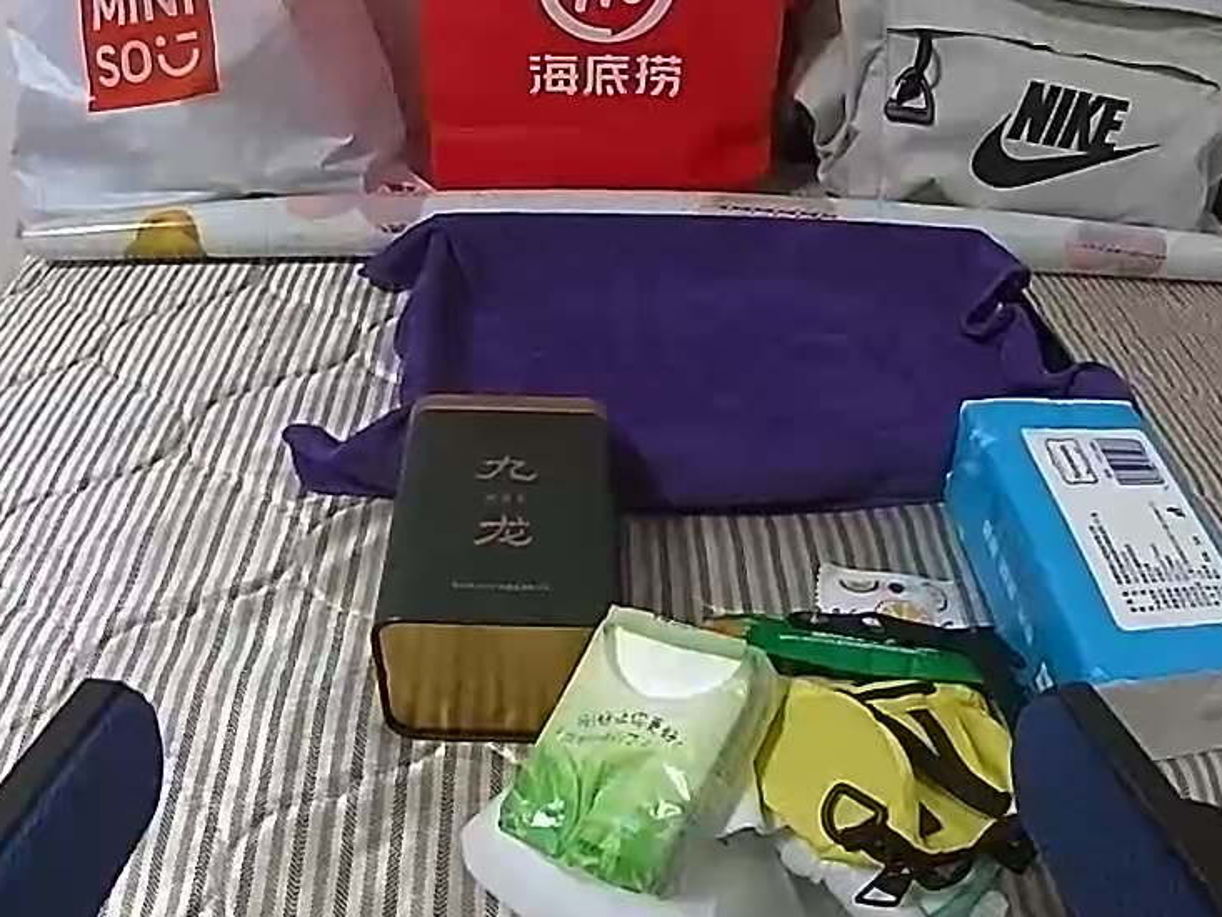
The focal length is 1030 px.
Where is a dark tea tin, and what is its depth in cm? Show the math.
Pixel: (500, 559)
Endpoints: (382, 565), (620, 575)
Size in pixels = √((620 − 382)² + (575 − 565)²) = 238 px
Actual size ≈ 7.7 cm
Depth = focal length × actual size / size in pixels = 1030 × 7.7 / 238 = 33.3 cm
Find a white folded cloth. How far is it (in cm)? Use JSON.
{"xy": [592, 909], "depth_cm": 26.2}
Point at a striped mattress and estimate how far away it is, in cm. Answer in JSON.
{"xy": [142, 509], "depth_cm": 42.8}
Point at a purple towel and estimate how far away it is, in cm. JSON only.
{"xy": [726, 375], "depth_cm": 51.8}
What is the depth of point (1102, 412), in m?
0.413
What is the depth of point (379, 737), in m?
0.339
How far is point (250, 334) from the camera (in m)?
0.543
